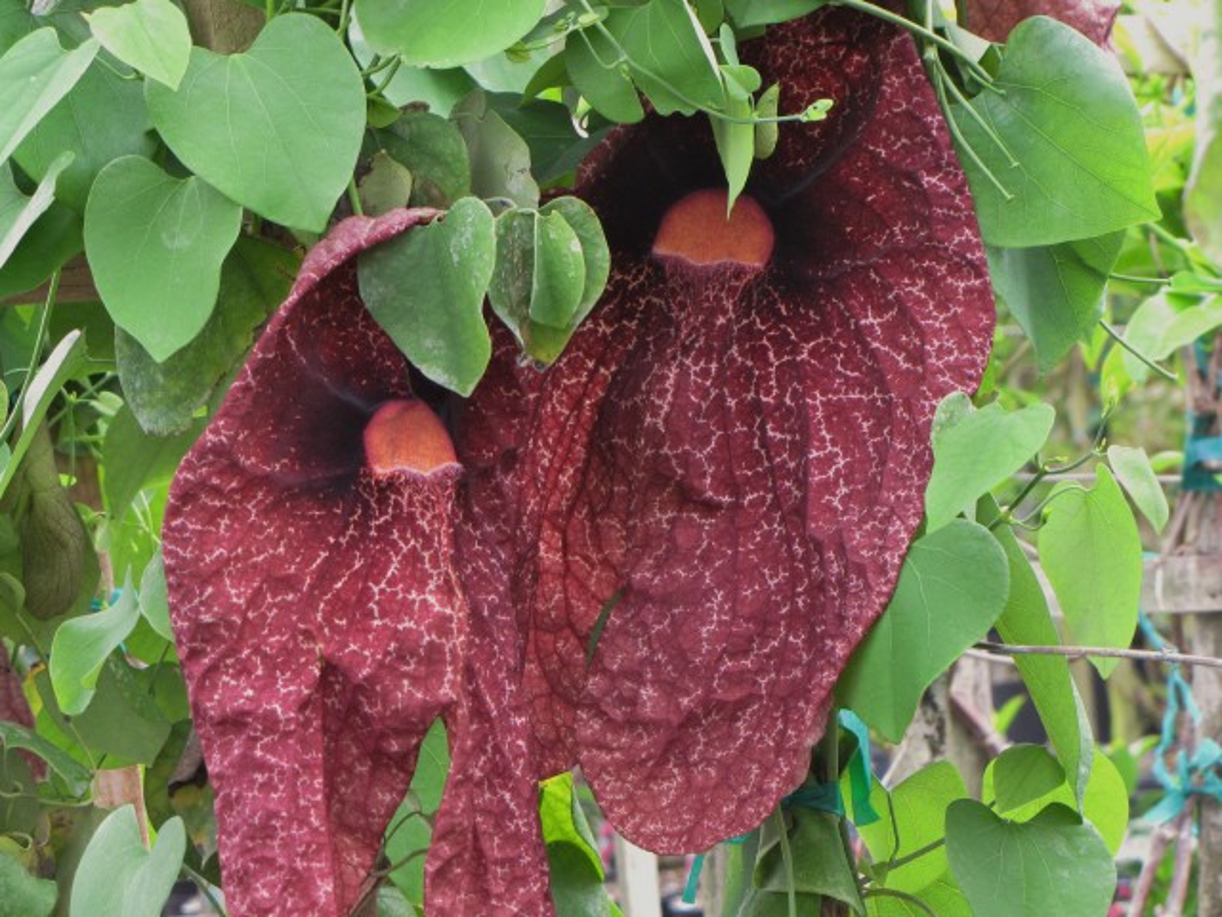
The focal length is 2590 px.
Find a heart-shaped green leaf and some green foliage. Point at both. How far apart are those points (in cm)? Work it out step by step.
Heart-shaped green leaf: pixel (927, 623), depth ≈ 95.5 cm
Green foliage: pixel (1056, 142), depth ≈ 98.4 cm
Offset in the image plane ≈ 18.8 cm
Depth offset = 98.4 - 95.5 = 2.9 cm
Straight-line distance = √(offset in the image plane² + depth offset²) = √(18.8² + 2.9²) = 19.0 cm
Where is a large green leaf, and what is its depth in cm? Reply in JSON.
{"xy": [1041, 669], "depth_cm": 103.9}
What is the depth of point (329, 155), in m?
0.878
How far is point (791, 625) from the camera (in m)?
0.979
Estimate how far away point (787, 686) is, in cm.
97.4
